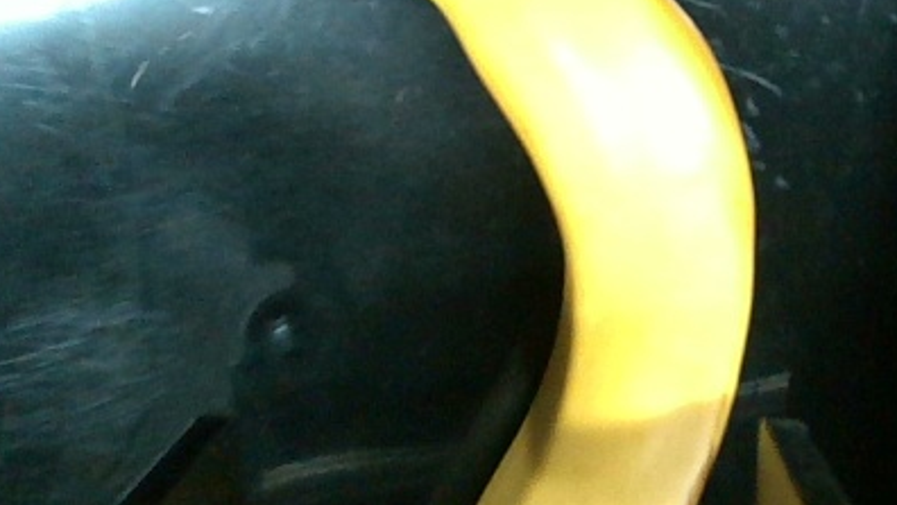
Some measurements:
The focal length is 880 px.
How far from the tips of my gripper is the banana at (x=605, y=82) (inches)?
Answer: Around 3 inches, I'd say.
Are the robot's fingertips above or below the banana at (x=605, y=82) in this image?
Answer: The robot's fingertips appear below the banana at (x=605, y=82) in the image.
